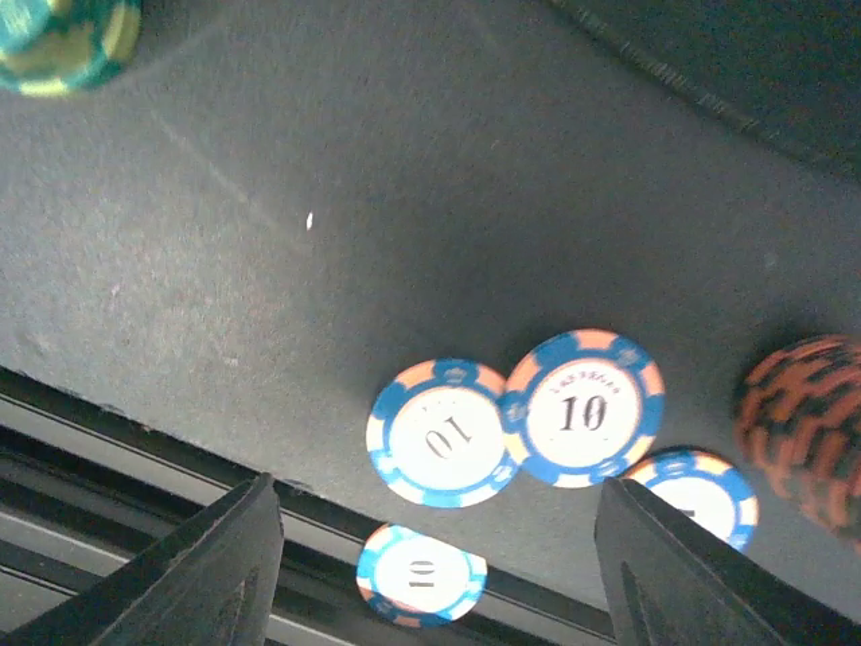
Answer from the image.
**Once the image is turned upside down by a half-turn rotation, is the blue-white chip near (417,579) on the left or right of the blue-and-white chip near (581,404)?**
right

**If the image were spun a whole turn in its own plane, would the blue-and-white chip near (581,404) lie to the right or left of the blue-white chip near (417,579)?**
right

